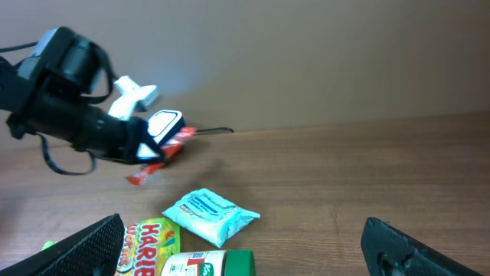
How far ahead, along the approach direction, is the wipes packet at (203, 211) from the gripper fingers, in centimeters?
Around 20.5 cm
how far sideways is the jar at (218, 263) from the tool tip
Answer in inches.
0.9 in left
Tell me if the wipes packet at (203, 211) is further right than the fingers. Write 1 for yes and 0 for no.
0
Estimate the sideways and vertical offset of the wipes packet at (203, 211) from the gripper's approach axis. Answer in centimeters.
5.8 cm left, then 17.2 cm down
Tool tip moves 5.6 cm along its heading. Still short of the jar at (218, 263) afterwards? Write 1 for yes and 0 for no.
1
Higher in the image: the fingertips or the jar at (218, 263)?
The fingertips
